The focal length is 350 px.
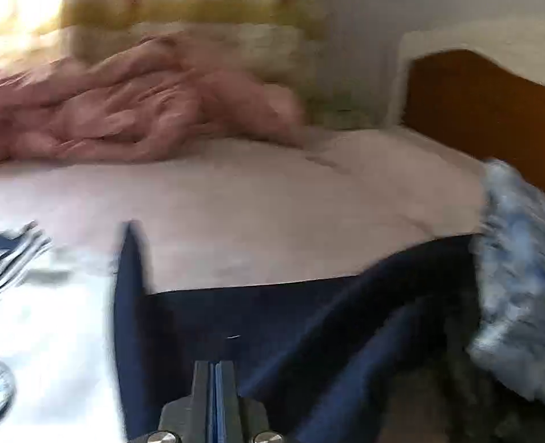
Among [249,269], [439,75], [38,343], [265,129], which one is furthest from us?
[439,75]

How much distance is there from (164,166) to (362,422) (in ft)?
1.73

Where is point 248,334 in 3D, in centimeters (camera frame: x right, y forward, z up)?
(-1.6, 23.5, -7.8)

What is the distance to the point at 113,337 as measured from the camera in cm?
18.7

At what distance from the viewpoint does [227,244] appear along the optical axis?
371 millimetres

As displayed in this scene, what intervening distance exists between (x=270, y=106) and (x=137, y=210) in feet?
1.65

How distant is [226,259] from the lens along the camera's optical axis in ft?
1.12

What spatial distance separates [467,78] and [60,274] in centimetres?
110.5

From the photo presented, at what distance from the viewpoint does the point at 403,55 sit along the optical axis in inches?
46.94

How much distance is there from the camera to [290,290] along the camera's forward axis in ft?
0.95

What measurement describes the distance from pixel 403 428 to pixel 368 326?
7.5cm

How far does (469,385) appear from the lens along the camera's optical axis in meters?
0.17

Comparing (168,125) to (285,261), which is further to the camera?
(168,125)

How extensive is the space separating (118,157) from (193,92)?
0.21 m

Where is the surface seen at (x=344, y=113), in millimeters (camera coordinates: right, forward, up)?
(270, 1230, 399)

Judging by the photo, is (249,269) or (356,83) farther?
(356,83)

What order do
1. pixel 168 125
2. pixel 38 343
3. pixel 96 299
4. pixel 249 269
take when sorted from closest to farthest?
pixel 38 343 < pixel 96 299 < pixel 249 269 < pixel 168 125

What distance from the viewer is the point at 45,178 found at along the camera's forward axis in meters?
0.50

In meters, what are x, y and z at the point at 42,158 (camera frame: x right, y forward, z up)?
(-0.441, 0.578, 0.142)

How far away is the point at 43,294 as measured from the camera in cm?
24.5

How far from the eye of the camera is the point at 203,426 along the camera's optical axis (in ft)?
0.24

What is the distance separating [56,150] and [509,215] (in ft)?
2.24

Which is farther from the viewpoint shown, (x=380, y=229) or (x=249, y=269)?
(x=380, y=229)
